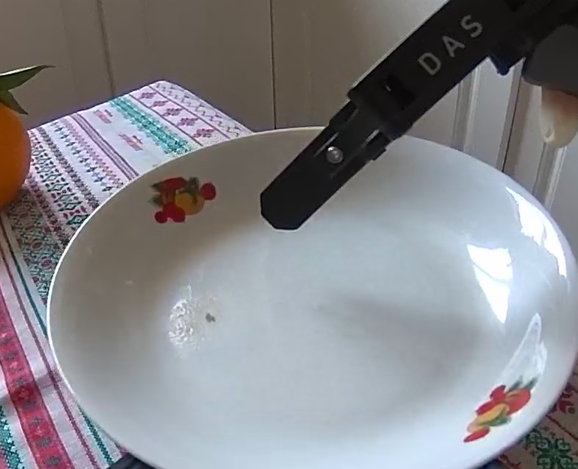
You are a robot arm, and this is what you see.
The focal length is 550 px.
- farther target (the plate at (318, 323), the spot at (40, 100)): The spot at (40, 100)
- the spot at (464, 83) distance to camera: 77.8 cm
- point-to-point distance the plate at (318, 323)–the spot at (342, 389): 2.9 cm
